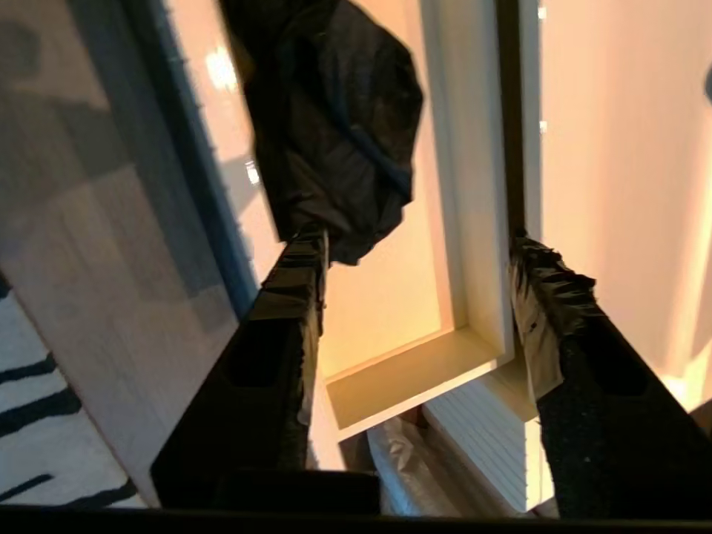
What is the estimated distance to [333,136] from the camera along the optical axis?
30.1cm

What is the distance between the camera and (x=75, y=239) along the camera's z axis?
23.98 inches

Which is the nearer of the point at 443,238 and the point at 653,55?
the point at 653,55

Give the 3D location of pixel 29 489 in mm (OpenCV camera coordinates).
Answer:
(-462, 315, 690)

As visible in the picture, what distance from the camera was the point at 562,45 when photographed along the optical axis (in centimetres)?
29.3

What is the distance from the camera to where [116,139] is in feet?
1.924

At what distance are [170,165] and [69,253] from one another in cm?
16.7

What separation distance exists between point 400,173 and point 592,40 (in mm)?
150

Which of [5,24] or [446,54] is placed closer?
[446,54]

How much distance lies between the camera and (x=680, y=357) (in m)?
0.491

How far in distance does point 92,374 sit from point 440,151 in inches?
22.28

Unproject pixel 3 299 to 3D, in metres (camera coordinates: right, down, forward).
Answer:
(-0.431, 0.040, 0.599)

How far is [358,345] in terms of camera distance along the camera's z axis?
482 mm

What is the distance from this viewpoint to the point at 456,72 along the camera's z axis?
37.6cm

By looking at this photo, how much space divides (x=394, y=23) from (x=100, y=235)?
457 mm

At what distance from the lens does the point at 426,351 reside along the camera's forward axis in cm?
49.8

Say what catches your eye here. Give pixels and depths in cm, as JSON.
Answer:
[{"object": "umbrella", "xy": [337, 125], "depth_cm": 29.4}]

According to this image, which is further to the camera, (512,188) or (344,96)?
(512,188)
